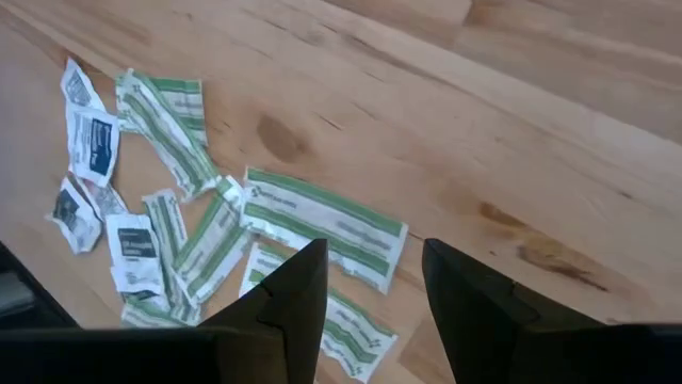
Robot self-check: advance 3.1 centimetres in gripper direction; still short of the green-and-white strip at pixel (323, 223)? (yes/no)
yes
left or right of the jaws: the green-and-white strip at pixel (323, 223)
left
